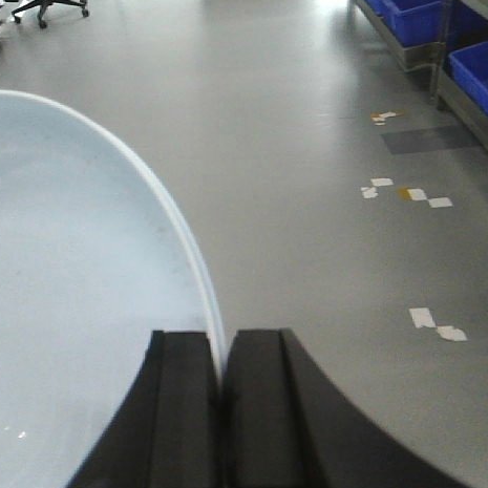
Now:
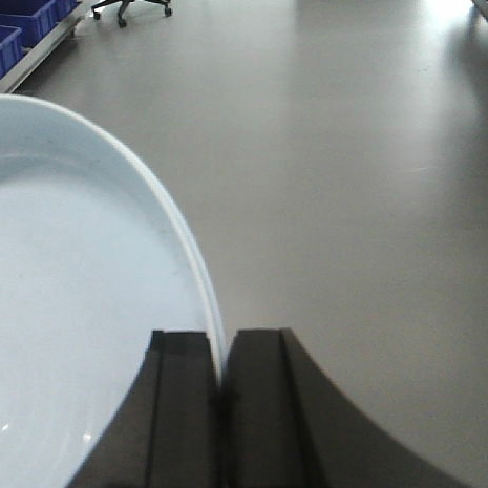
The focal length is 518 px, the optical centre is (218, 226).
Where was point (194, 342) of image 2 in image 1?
on the gripper
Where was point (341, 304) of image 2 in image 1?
[340, 305]
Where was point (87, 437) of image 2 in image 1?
[88, 435]
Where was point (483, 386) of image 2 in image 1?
[482, 387]
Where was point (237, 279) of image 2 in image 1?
[237, 280]
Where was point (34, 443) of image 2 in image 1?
[35, 441]
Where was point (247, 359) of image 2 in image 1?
on the gripper
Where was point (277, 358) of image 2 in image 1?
on the gripper
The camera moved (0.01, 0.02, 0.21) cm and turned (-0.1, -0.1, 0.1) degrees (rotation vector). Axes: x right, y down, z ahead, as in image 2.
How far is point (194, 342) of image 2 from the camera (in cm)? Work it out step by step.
Same point in image 1: it moves with the camera, so can't triangulate
Depth ~ 10.6 cm
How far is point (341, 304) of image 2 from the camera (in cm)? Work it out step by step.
Same point in image 1: (340, 305)
Lens distortion: small
Corrected for the turn = (340, 305) rotated by (0.1, 0.1, -0.1) degrees = (341, 304)
Parallax in x = 341 - 341 = 0 px, too small to triangulate
Depth ~ 138.2 cm
